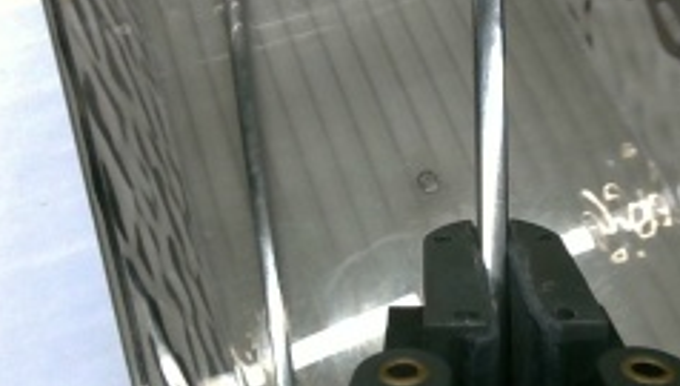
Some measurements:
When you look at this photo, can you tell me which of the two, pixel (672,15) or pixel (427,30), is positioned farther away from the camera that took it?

Pixel (427,30).

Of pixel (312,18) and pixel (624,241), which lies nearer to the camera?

Pixel (624,241).

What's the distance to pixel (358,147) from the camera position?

21.1 cm.

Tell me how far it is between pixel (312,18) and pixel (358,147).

5.6 cm.

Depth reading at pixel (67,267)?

20.6 cm.

